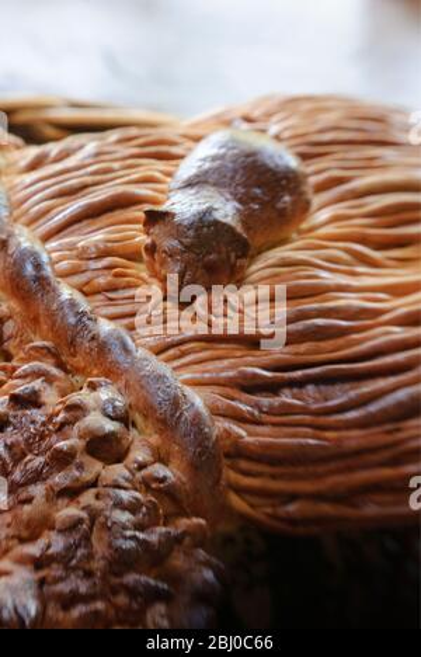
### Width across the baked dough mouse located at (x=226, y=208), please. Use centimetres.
3.2

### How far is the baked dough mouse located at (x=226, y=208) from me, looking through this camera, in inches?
12.0

